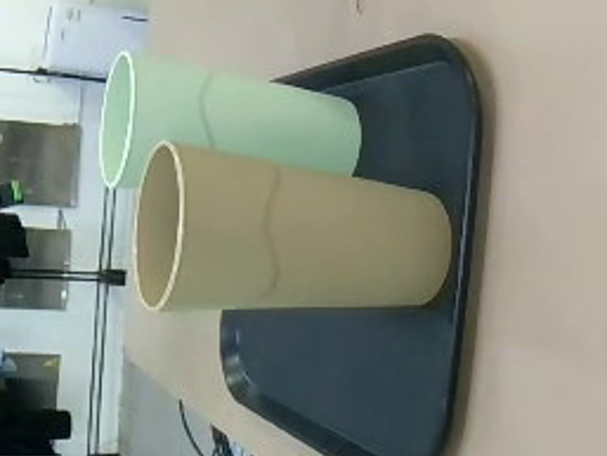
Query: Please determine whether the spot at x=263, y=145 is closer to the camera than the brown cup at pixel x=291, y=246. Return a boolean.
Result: false
